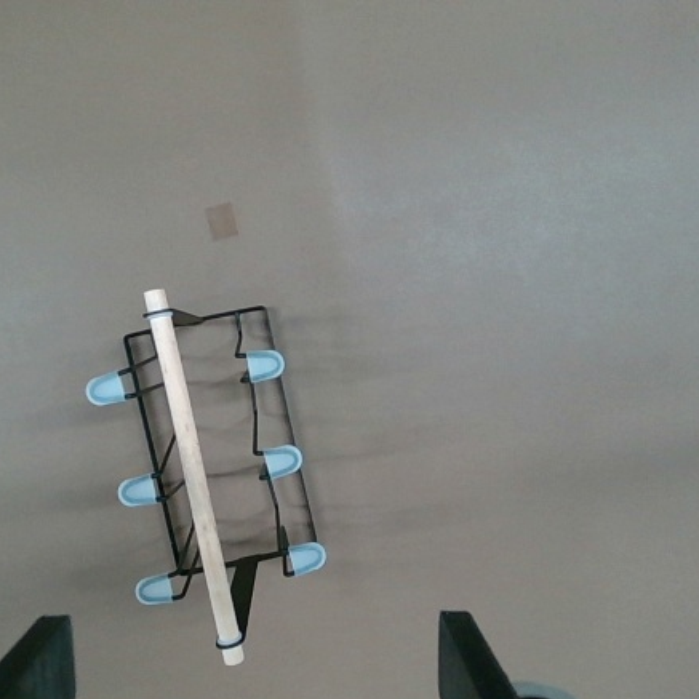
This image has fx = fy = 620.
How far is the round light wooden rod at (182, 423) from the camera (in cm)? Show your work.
Actual size ≈ 24.6 cm
Edges: (154, 289), (235, 665)
Size in the image = sqrt((235 - 154)^2 + (665 - 289)^2) = 385 px
Depth = focal length * actual size / size in the image = 620 * 24.6 / 385 = 39.6 cm
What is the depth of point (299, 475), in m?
0.575
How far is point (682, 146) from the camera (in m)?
0.556
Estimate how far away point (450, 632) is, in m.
0.140
